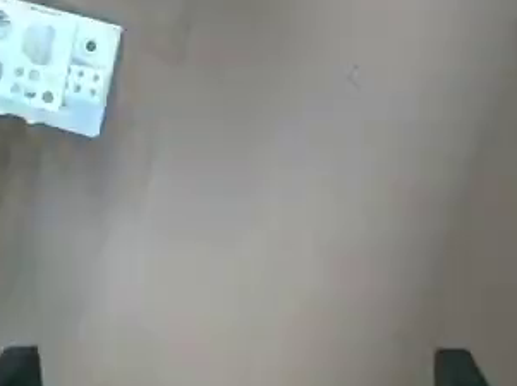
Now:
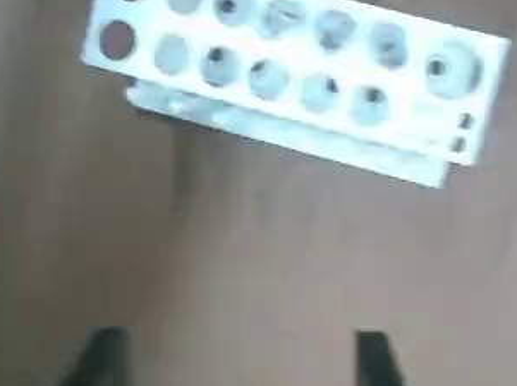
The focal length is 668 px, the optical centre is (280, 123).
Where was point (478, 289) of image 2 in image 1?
[135, 215]
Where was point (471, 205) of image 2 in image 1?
[128, 150]
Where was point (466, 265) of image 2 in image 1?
[126, 196]
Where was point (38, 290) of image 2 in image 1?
out of view
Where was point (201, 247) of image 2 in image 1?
out of view
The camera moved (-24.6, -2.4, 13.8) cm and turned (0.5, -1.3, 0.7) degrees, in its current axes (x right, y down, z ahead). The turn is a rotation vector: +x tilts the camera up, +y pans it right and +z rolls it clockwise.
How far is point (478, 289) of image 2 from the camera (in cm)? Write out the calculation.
Match in image 1: (135, 215)
Lens distortion: small
Corrected for the turn = (135, 215) rotated by (-0.5, 1.3, -0.7) degrees = (152, 222)
Shift in x = 152 - 478 = -326 px
Pixels from centre = 152 - 280 = -128 px
Depth = (focal length · move right - pixels from centre · move ahead) / shift = (668 · (-24.6) - (-128) · 13.8) / (-326) = (-16432.8 - (-1766.4)) / (-326) = -14666.4 / (-326) = 45.0 cm
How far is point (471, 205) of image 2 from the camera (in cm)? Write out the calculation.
Match in image 1: (128, 150)
Lens distortion: small
Corrected for the turn = (128, 150) rotated by (-0.5, 1.3, -0.7) degrees = (144, 157)
Shift in x = 144 - 471 = -327 px
Pixels from centre = 144 - 280 = -136 px
Depth = (focal length · move right - pixels from centre · move ahead) / shift = (668 · (-24.6) - (-136) · 13.8) / (-327) = (-16432.8 - (-1876.8)) / (-327) = -14556 / (-327) = 44.5 cm
